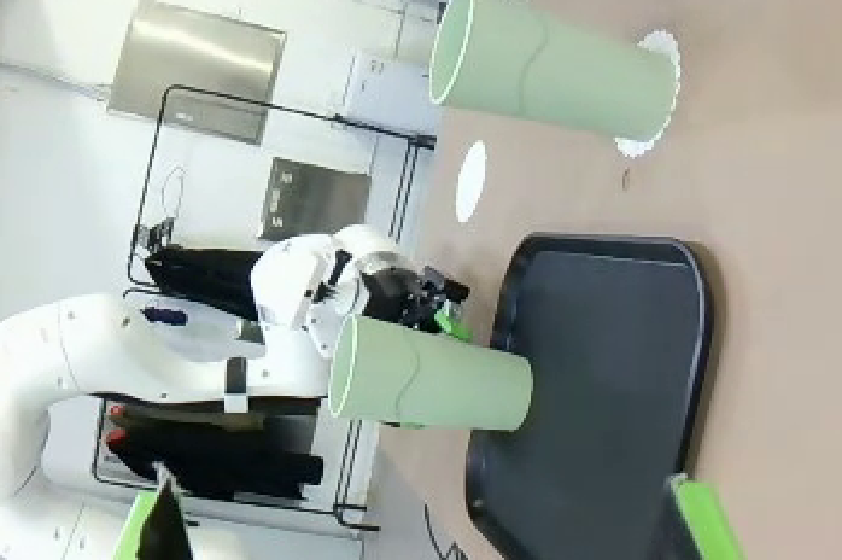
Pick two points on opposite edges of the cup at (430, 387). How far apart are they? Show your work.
Real span ≈ 7.5 cm
Opposite edges: (426, 424), (437, 333)
Span in pixels = sqrt((437 - 426)^2 + (424 - 333)^2) = 92 px
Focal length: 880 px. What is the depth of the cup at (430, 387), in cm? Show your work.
Depth = focal length * real span / span in pixels = 880 * 7.5 / 92 = 71.7 cm
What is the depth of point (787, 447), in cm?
40.1
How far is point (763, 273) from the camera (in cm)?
45.2
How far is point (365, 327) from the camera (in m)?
0.687
